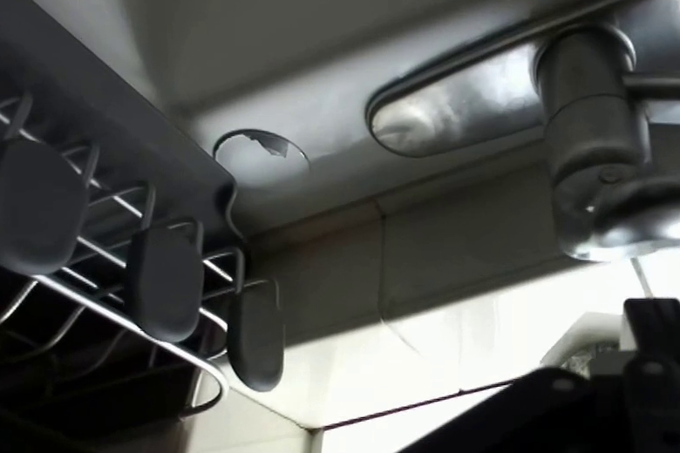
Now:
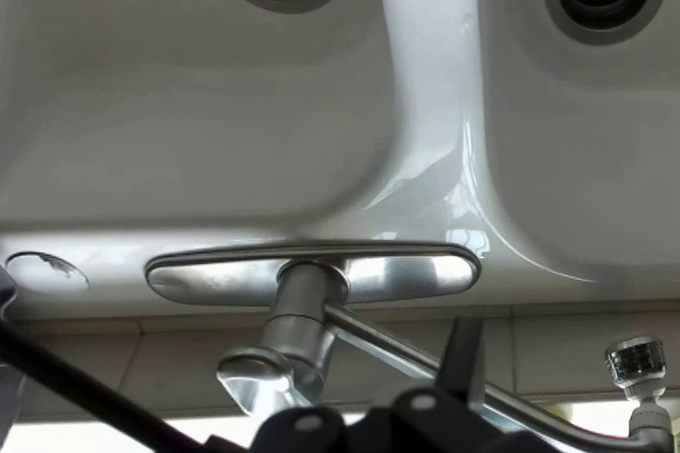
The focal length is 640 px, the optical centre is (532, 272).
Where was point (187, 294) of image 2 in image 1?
[424, 140]
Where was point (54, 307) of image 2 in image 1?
[281, 207]
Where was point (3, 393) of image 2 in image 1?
[261, 309]
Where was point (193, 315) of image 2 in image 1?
[434, 175]
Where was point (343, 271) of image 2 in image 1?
[623, 32]
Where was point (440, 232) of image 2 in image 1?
out of view
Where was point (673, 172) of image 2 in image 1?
out of view
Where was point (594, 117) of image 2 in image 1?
out of view
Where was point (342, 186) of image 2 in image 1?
out of view
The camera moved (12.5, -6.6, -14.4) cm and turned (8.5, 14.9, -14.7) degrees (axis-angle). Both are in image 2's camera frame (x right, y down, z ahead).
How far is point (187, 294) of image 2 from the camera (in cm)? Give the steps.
Same point in image 1: (424, 140)
Lens distortion: small
Corrected for the turn = (424, 140) rotated by (-8.5, -14.9, 14.7) degrees = (275, 184)
Disparity in y = 184 - 294 = -110 px
Pixels from centre = 184 - 272 = -88 px
Depth = (focal length · move down - pixels from centre · move ahead) / disparity = (640 · (-6.6) - (-88) · (-14.4)) / (-110) = (-4224 - 1267.2) / (-110) = -5491.2 / (-110) = 49.9 cm
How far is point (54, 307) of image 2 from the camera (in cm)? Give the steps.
Same point in image 1: (281, 207)
Lens distortion: small
Corrected for the turn = (281, 207) rotated by (-8.5, -14.9, 14.7) degrees = (86, 206)
Disparity in y = 206 - 307 = -101 px
Pixels from centre = 206 - 272 = -66 px
Depth = (focal length · move down - pixels from centre · move ahead) / disparity = (640 · (-6.6) - (-66) · (-14.4)) / (-101) = (-4224 - 950.4) / (-101) = -5174.4 / (-101) = 51.2 cm
